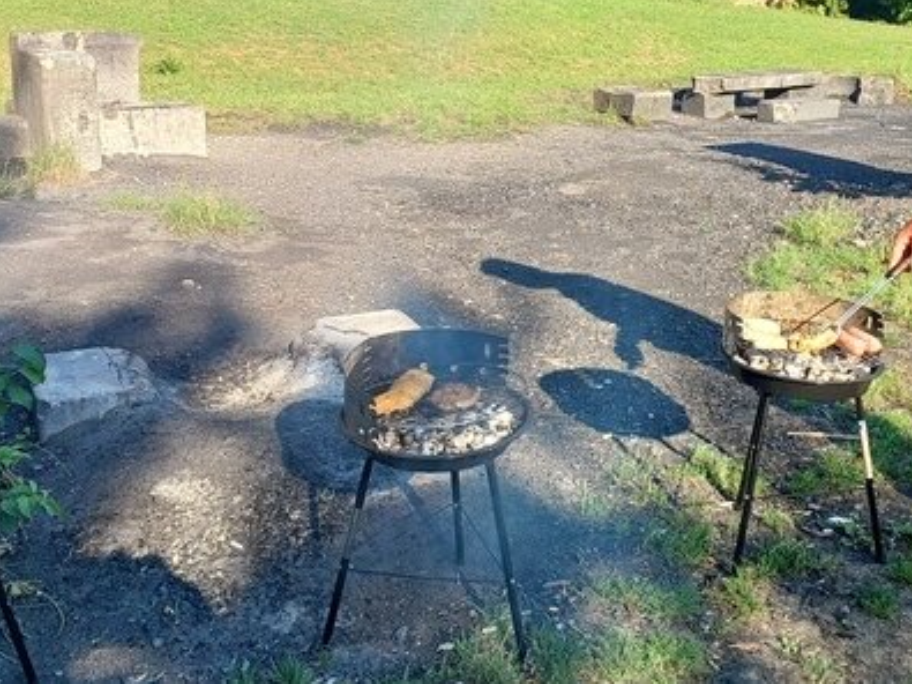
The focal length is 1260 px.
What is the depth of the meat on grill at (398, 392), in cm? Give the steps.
Opposite edges: (376, 415), (430, 372)
Physical span ≈ 18.8 cm
Span in the image = √((430 − 376)² + (415 − 372)²) = 69 px
Depth = focal length × physical span / span in the image = 1260 × 18.8 / 69 = 343.3 cm
